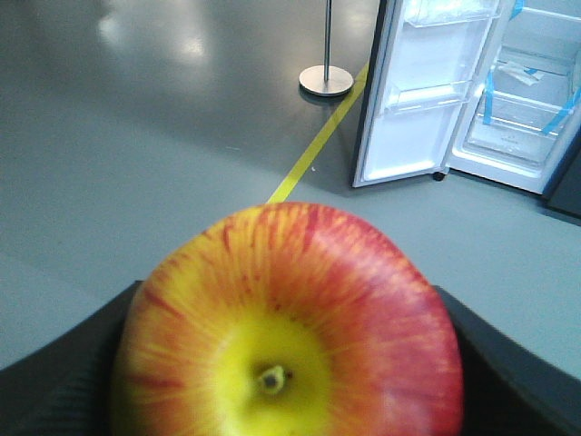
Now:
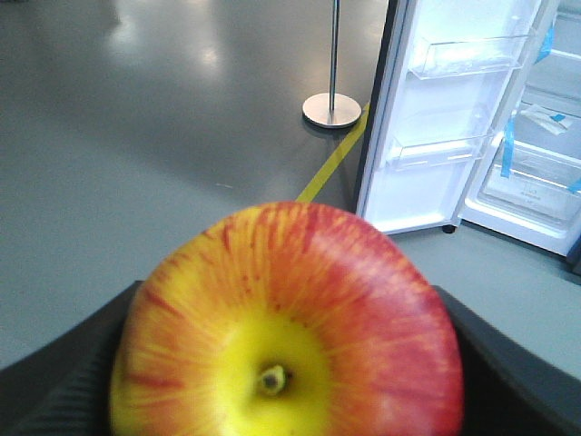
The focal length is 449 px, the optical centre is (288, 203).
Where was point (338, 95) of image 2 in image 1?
[331, 67]
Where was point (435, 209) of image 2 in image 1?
[426, 157]
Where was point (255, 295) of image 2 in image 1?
moved
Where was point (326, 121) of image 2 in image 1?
[322, 90]
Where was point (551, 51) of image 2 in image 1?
[523, 8]
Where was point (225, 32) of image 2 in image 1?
[218, 14]
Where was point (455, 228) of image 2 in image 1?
[444, 176]
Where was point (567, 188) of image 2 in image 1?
[541, 130]
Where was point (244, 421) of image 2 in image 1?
moved
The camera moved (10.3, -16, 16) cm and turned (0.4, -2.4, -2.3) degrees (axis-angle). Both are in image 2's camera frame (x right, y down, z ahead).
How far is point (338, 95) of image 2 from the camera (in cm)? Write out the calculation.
Same point in image 1: (331, 67)
Lens distortion: small
Without the rotation = (331, 67) rotated by (-0.4, 2.4, 2.3) degrees = (355, 72)
Parallax in y = 72 - 95 = -23 px
Pixels from centre = 72 - 203 = -131 px
Depth = (focal length × move down - pixels from centre × move ahead) / parallax = (449 × (-16) - (-131) × 16) / (-23) = (-7184 - (-2096)) / (-23) = -5088 / (-23) = 221.2 cm
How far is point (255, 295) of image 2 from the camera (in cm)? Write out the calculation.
Same point in image 1: it moved, so can't triangulate
Depth ≈ 8.8 cm
